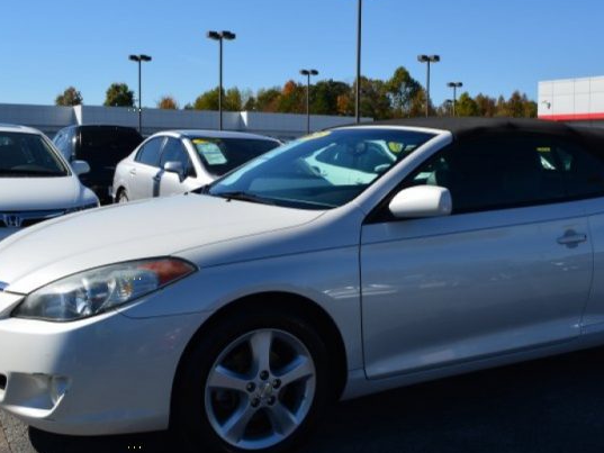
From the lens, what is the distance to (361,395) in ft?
12.8

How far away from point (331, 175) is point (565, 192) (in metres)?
1.39

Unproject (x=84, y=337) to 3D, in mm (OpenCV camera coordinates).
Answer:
(-855, 440, 3311)

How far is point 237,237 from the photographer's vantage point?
3648 millimetres

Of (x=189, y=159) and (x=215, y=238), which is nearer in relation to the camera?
(x=215, y=238)

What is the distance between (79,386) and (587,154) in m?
3.24

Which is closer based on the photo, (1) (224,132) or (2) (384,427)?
(2) (384,427)

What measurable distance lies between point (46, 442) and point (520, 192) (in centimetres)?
273

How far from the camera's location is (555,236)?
4.42 meters

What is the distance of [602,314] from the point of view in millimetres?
4681

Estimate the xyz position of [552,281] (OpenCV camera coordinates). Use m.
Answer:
(1.36, 0.30, 4.38)

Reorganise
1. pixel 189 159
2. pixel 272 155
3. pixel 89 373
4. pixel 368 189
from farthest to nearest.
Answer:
pixel 189 159
pixel 272 155
pixel 368 189
pixel 89 373

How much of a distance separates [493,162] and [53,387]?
2539 mm

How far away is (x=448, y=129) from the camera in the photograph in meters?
4.46

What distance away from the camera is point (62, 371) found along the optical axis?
10.9ft

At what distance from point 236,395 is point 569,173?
2.41m

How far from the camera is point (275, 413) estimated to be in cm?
370

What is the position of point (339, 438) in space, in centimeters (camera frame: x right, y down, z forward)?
(18, 103, 397)

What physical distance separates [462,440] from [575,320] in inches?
43.2

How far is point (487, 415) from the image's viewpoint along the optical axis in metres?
4.31

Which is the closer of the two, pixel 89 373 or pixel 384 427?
pixel 89 373

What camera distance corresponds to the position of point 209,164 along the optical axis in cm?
951

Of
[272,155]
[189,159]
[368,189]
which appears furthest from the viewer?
[189,159]
